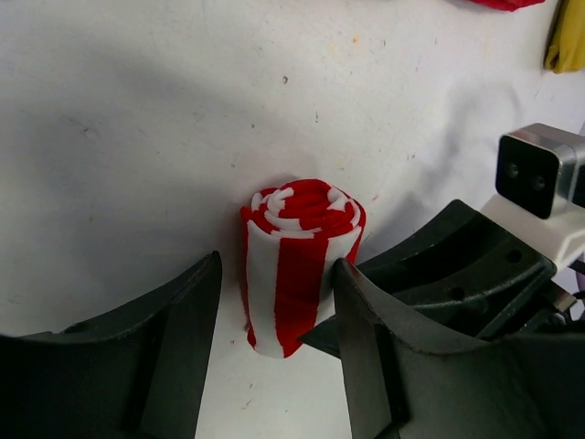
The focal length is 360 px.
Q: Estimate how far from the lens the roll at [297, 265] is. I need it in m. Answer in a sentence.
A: The roll at [297, 265] is at a depth of 0.139 metres.
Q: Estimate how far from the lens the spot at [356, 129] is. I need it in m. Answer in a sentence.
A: The spot at [356, 129] is at a depth of 0.184 metres.
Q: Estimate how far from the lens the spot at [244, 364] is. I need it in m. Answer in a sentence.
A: The spot at [244, 364] is at a depth of 0.194 metres.
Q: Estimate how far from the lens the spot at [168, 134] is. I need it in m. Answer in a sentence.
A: The spot at [168, 134] is at a depth of 0.119 metres.
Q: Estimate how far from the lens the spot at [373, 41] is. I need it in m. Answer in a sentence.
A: The spot at [373, 41] is at a depth of 0.168 metres.
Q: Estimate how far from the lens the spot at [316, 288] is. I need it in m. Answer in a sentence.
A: The spot at [316, 288] is at a depth of 0.149 metres.
